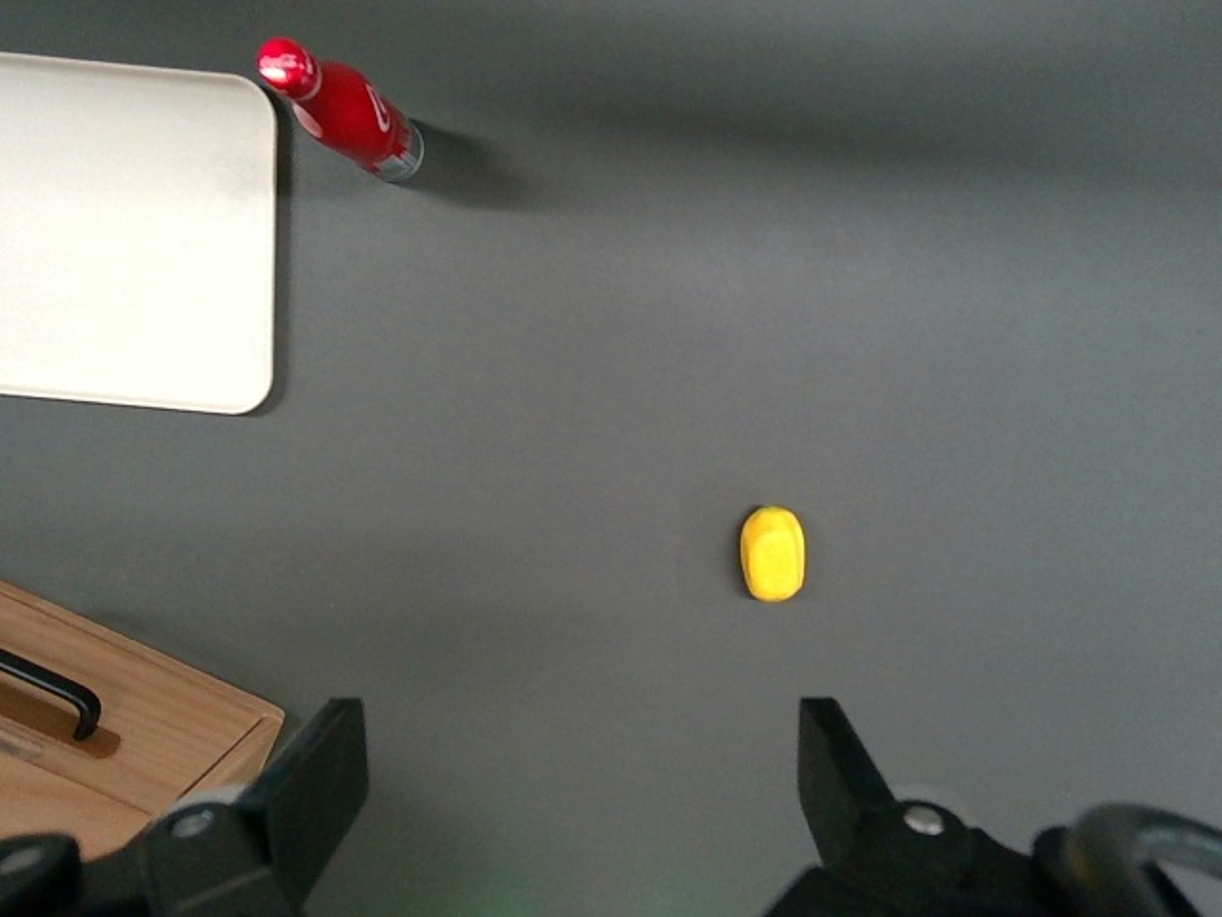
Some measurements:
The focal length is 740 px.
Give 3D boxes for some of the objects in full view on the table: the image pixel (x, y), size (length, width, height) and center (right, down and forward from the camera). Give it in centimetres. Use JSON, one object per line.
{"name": "red bottle", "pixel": [333, 102], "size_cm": [4.7, 4.6, 18.1], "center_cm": [-16.7, -22.7, 49.7]}
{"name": "yellow object", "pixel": [772, 537], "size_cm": [7.4, 5.0, 4.2], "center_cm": [13.3, 7.6, 61.0]}

